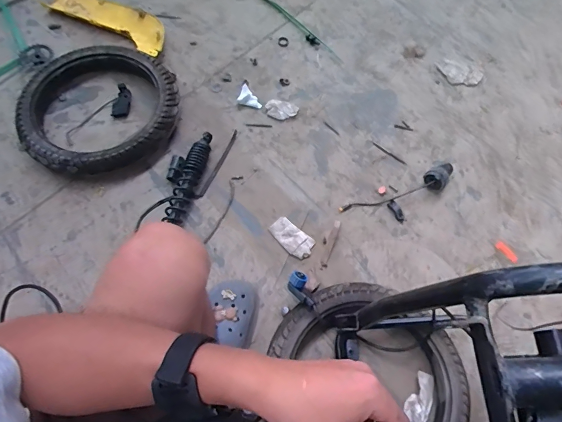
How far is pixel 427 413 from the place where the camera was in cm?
71.5

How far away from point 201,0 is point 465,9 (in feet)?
2.535

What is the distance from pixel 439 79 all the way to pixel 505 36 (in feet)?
0.907

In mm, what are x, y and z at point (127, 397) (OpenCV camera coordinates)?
(-122, 149, 316)

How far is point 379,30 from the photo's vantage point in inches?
43.84

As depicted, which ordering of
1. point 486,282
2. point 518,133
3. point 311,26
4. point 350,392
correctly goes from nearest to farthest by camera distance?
1. point 350,392
2. point 486,282
3. point 518,133
4. point 311,26

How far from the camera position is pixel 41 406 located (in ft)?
1.051

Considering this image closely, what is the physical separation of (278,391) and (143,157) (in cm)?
70.0

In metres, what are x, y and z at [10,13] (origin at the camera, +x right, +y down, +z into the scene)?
(-0.684, -0.498, 0.998)

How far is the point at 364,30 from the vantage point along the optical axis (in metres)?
1.114

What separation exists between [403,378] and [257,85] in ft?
2.491

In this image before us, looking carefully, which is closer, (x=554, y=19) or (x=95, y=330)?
(x=95, y=330)

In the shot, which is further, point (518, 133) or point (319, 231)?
point (518, 133)

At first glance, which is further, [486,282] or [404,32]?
[404,32]

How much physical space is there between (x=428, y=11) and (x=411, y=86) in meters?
0.290

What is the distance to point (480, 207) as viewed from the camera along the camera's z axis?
91.8 centimetres

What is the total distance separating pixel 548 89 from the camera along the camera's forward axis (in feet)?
3.474

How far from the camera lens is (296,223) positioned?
87.5 centimetres

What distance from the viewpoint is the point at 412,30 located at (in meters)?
1.093

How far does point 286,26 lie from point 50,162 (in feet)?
2.296

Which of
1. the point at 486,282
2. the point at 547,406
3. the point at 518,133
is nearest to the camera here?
the point at 547,406

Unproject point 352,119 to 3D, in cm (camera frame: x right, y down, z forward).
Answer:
(18.1, -23.2, 100.0)

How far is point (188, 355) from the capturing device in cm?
31.0
